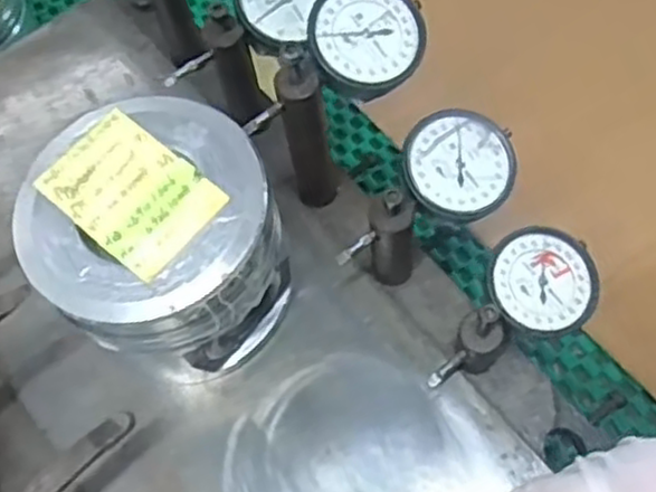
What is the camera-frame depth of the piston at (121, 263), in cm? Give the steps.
Opposite edges: (169, 96), (171, 380)
Physical span across the view ≈ 13.9 cm
Span in pixels = √((171 − 169)² + (380 − 96)²) = 284 px
Focal length ≈ 790 px
Distance = focal length × physical span ÷ span in pixels = 790 × 13.9 ÷ 284 = 38.7 cm
